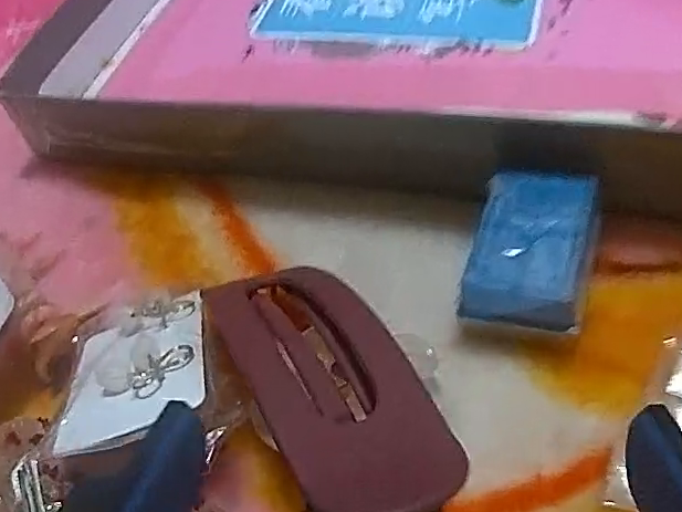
Input: Excluding the object nearer the left edge of the view, which one remains, the small blue block located at (530, 260) or the maroon clip located at (376, 460)?
Output: the small blue block
Input: If I poke the right side of the small blue block located at (530, 260), as seen in the image, does it move closer to the maroon clip located at (376, 460)?
Output: yes
Input: Viewed upside down, would the maroon clip located at (376, 460) look lower in the photo than the small blue block located at (530, 260)?
Output: no
